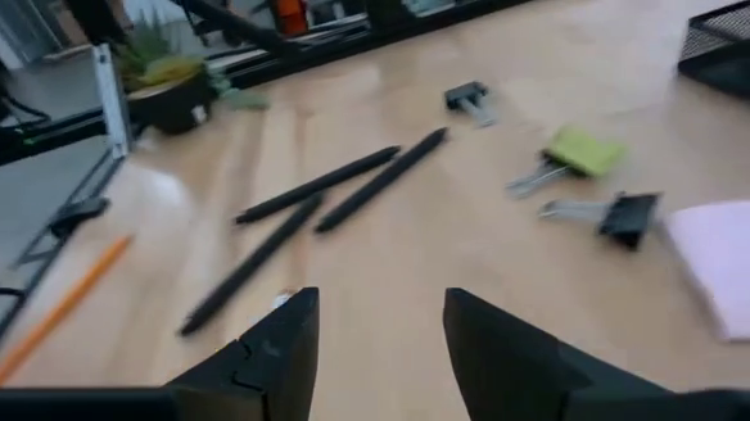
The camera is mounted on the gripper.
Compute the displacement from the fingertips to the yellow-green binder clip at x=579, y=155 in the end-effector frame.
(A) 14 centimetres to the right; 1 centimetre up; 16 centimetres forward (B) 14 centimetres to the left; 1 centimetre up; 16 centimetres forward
A

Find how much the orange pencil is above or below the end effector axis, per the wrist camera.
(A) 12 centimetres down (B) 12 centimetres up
A

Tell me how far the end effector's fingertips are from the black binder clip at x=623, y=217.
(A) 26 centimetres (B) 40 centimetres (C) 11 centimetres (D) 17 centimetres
D

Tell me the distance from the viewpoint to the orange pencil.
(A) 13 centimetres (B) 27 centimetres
B

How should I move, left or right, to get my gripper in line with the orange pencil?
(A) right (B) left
B

